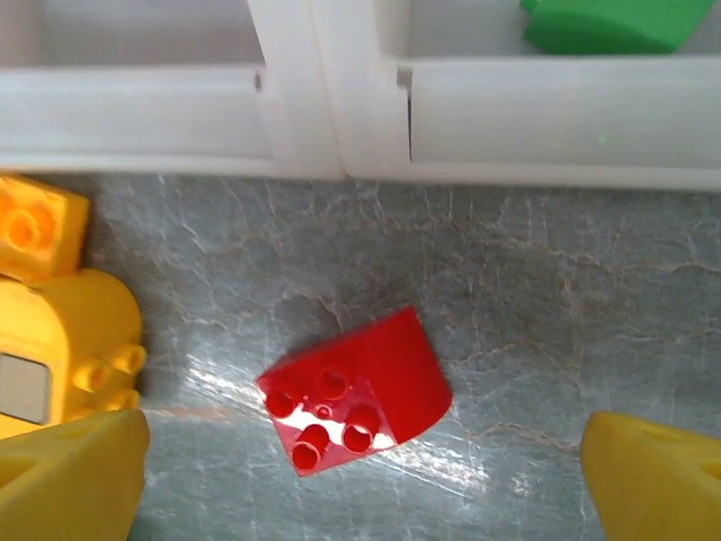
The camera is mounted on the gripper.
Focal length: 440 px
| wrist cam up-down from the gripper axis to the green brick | Up by 7.9 cm |
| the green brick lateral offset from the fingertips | Right by 5.4 cm |
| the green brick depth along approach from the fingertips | 4.2 cm |
